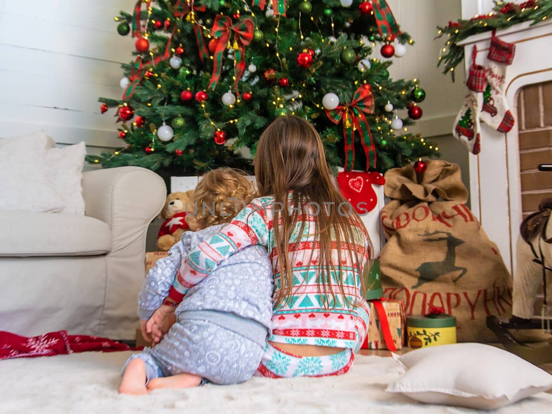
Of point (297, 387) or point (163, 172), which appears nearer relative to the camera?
point (297, 387)

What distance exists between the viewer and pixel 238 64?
85.0 inches

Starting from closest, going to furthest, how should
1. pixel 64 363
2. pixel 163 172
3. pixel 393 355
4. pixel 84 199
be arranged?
pixel 393 355 → pixel 64 363 → pixel 84 199 → pixel 163 172

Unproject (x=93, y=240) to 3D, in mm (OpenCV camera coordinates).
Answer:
(-641, 120, 1831)

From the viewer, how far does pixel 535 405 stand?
0.93 m

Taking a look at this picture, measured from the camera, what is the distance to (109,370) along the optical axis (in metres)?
1.28

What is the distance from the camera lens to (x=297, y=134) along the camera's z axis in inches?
49.1

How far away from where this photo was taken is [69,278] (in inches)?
70.7

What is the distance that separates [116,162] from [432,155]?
1.46 m

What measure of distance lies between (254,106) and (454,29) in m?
0.93

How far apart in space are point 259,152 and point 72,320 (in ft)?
3.30

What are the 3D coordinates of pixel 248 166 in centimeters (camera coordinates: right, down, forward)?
(-13, -20, 256)

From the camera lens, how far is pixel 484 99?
2.21 metres

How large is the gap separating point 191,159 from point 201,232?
116cm

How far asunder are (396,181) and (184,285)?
142cm

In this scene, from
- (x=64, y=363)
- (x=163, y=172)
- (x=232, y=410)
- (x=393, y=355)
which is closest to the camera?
(x=232, y=410)

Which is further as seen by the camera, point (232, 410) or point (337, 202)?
point (337, 202)

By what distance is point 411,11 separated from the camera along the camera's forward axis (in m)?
3.01

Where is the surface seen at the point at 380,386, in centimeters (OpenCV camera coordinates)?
(22, 38, 110)

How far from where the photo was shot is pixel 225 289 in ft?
3.52

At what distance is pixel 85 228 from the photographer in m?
1.81

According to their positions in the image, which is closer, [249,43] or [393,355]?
[393,355]

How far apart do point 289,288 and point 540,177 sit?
144cm
